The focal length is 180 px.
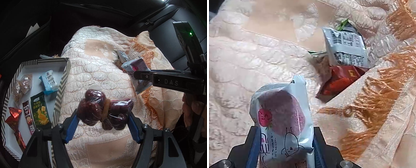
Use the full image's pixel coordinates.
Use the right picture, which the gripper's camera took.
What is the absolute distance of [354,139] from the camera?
0.158 metres

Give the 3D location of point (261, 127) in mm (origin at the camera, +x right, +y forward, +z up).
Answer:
(-34, 113, -30)

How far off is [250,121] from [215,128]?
0.044 m

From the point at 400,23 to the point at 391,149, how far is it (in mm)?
174

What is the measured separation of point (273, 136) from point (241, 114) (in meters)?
0.098

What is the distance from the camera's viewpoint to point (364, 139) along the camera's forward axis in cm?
14.9

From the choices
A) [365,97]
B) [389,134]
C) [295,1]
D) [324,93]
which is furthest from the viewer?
[295,1]

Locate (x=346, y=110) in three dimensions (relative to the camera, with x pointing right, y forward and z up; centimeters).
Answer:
(3.5, 17.3, -2.6)

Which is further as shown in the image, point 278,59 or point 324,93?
point 278,59

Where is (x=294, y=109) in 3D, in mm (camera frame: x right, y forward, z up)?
(-11, 105, -15)

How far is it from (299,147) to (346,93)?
0.098 metres

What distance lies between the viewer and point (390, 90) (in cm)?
16.2

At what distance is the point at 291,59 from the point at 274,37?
50mm

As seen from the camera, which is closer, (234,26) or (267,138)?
(267,138)

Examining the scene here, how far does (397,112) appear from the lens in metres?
0.139

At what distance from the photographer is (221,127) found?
17.8 centimetres

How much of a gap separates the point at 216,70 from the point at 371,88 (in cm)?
19.1

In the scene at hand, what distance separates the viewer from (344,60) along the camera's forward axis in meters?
0.226

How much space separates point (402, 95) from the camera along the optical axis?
0.469 feet

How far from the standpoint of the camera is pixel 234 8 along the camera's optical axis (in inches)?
10.42

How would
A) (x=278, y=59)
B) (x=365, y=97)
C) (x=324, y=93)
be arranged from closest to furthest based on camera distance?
1. (x=365, y=97)
2. (x=324, y=93)
3. (x=278, y=59)

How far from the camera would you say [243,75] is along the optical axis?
8.11 inches

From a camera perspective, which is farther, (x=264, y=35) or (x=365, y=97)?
(x=264, y=35)
